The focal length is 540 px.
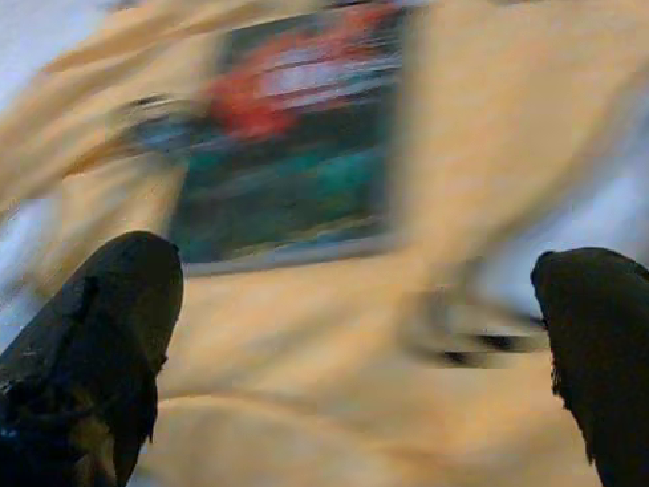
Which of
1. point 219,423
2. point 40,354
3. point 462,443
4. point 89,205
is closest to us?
point 40,354

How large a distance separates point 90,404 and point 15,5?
3.106 feet

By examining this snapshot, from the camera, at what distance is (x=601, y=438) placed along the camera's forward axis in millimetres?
83

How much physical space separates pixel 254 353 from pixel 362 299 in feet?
0.188

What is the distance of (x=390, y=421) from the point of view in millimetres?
214

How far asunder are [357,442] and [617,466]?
151 millimetres

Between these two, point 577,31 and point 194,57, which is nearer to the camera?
point 577,31

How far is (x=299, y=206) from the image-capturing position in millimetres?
278

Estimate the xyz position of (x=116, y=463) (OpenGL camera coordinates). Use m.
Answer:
(-0.027, -0.029, -0.071)

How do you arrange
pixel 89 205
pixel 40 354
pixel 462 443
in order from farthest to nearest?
pixel 89 205, pixel 462 443, pixel 40 354

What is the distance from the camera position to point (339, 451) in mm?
222

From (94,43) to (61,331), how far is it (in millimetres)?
431

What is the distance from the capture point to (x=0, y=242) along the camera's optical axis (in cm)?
33.1

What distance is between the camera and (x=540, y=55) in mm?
290

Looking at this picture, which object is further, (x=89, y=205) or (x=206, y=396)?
(x=89, y=205)

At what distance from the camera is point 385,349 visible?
22.4cm

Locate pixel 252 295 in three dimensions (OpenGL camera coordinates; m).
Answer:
(-0.035, -0.025, -0.261)

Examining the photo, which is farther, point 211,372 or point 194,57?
point 194,57

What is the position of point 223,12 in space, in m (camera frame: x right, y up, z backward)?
(-0.078, 0.178, -0.402)

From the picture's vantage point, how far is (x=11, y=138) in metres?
0.379

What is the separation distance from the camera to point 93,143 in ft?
1.142

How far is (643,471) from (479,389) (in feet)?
0.437

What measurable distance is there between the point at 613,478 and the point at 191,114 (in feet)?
1.062
